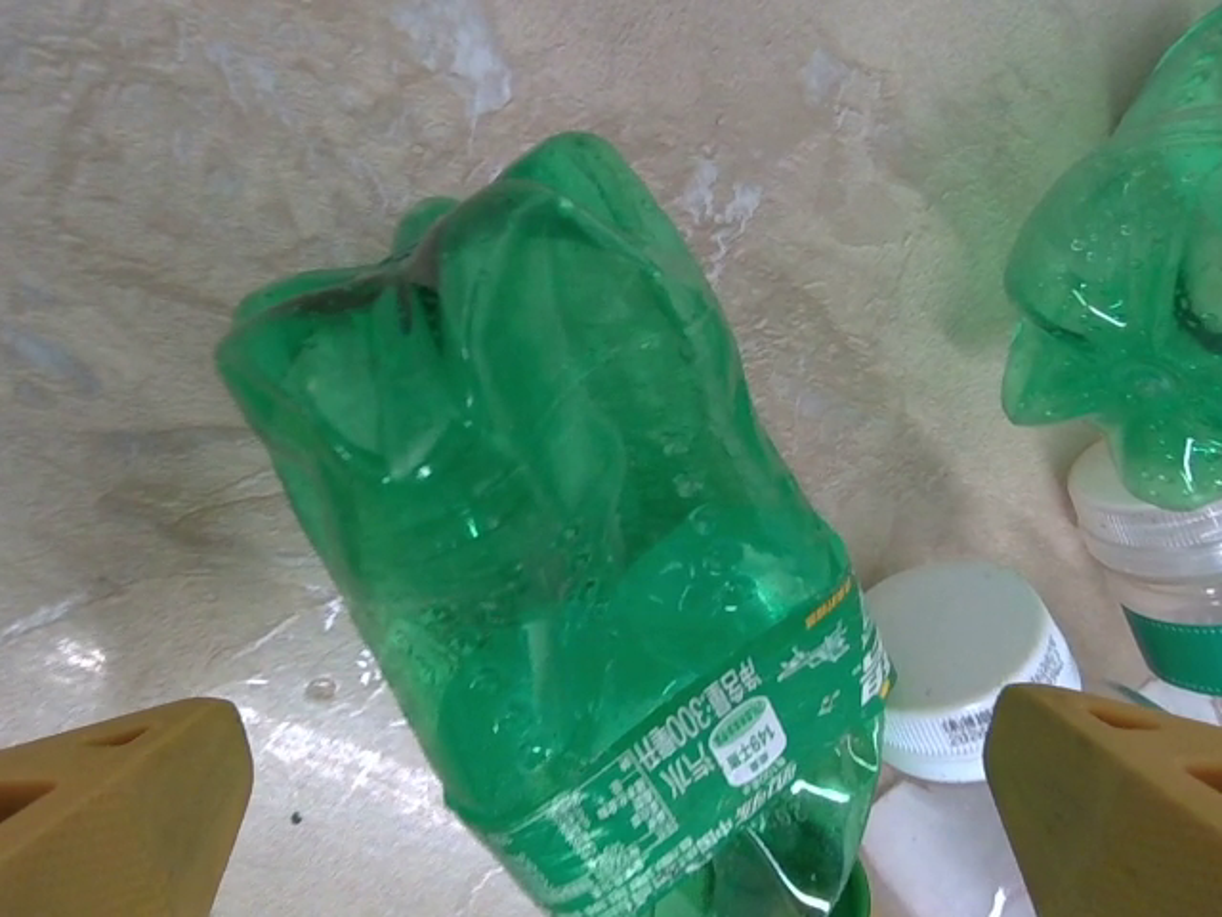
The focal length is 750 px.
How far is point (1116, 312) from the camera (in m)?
0.111
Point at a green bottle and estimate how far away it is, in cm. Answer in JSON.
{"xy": [604, 602], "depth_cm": 9.3}
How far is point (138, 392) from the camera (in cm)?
10.8
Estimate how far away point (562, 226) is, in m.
0.078
